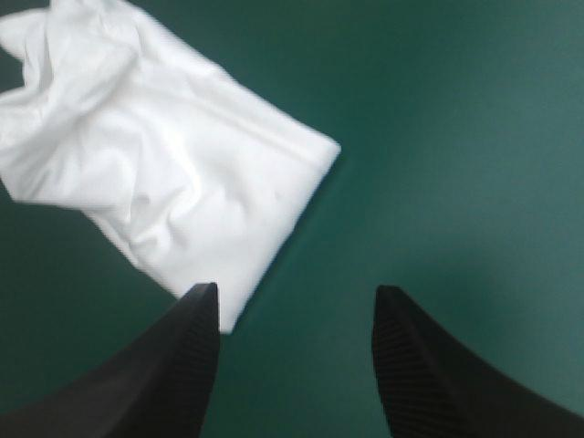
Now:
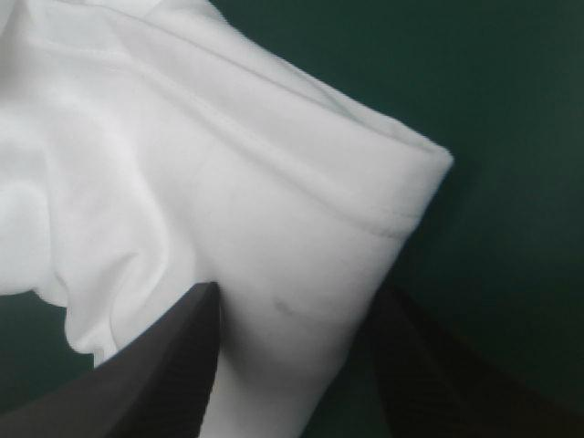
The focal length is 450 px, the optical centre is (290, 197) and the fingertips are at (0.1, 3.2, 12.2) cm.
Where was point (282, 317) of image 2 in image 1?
[277, 199]
